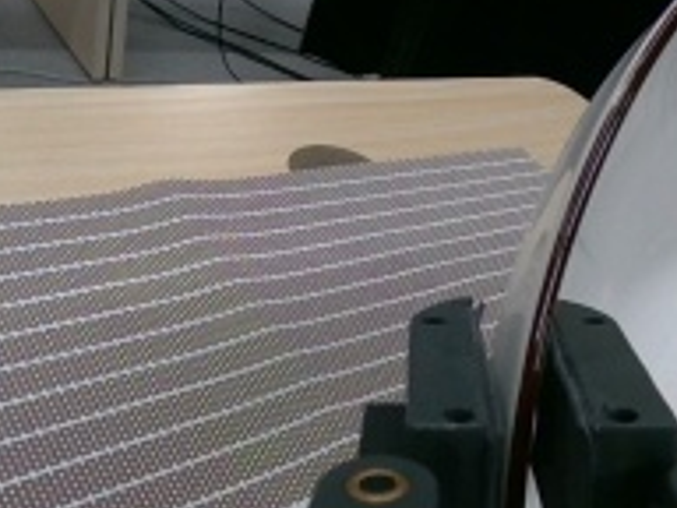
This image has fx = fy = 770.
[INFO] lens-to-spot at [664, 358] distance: 15.6 cm
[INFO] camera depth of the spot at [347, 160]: 38.3 cm
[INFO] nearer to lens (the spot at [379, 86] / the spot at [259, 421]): the spot at [259, 421]
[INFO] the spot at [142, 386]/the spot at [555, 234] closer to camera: the spot at [555, 234]
